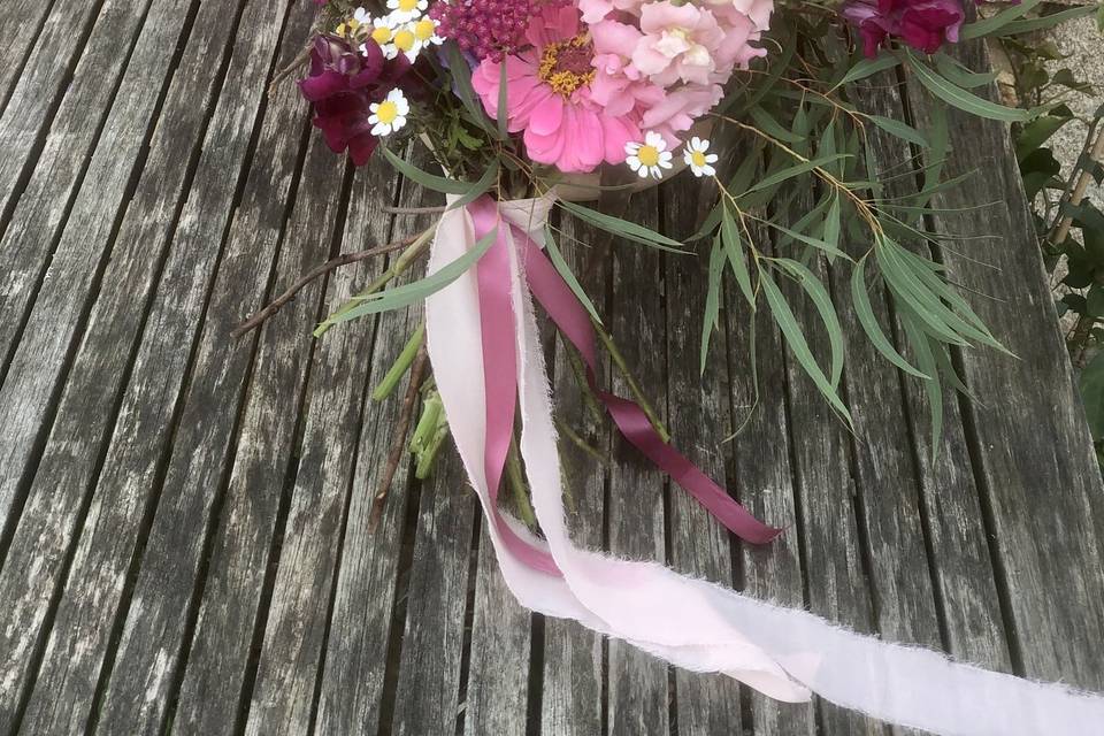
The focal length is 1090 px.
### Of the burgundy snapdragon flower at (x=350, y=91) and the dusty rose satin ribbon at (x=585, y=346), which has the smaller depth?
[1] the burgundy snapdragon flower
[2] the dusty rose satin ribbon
1

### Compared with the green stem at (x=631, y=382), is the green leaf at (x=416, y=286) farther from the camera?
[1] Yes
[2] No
2

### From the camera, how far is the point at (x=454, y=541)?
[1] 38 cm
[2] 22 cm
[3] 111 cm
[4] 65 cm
4

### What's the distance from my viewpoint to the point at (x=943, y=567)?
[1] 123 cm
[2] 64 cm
2

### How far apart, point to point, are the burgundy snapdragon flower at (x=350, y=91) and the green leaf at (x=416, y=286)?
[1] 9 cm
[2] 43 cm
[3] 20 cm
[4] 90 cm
1

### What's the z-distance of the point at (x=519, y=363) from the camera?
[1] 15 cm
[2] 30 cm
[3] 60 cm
3

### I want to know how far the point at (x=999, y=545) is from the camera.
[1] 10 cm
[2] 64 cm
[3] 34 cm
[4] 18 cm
2

